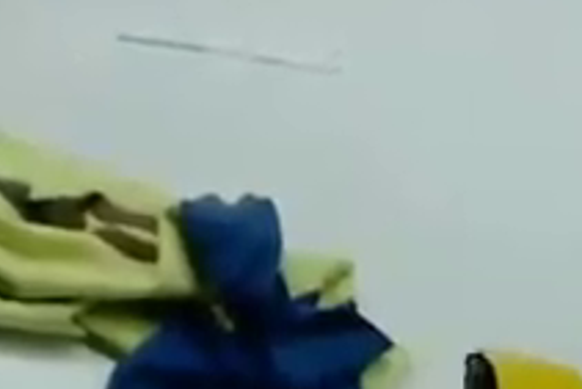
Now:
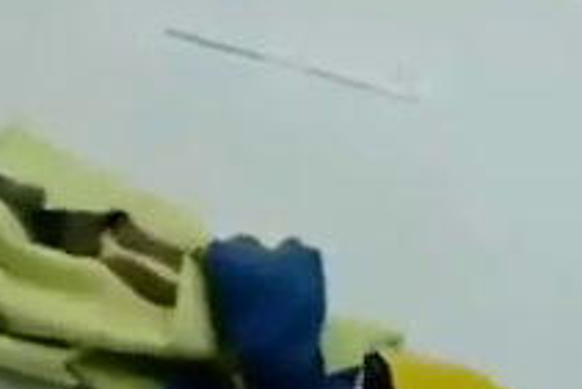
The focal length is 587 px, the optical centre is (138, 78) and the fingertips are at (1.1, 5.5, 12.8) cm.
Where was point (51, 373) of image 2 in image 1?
[60, 327]
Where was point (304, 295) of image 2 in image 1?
[261, 236]
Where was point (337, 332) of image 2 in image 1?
[295, 263]
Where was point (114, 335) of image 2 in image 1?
[112, 285]
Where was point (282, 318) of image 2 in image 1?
[246, 254]
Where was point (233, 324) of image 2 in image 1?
[208, 265]
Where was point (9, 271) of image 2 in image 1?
[12, 249]
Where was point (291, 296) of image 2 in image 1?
[251, 237]
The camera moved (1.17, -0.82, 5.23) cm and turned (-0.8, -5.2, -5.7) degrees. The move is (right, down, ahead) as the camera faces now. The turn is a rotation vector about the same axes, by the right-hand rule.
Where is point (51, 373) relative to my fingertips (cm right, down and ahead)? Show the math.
In image 1: (60, 327)
Lens distortion: too large to triangulate
Depth by eye ≈ 22.9 cm
Right of the camera ≈ -3.8 cm
Down from the camera ≈ 12.8 cm
Offset = (right, down, depth) - fingertips = (-3.8, 12.8, 22.9) - (1.1, 5.5, 12.8) = (-4.9, 7.3, 10.1) cm
Between the fingers? no
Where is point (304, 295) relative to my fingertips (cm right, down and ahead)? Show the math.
In image 1: (261, 236)
Lens distortion: too large to triangulate
Depth by eye ≈ 20.6 cm
Right of the camera ≈ 6.3 cm
Down from the camera ≈ 8.3 cm
Offset = (right, down, depth) - fingertips = (6.3, 8.3, 20.6) - (1.1, 5.5, 12.8) = (5.2, 2.8, 7.8) cm
Between the fingers? no
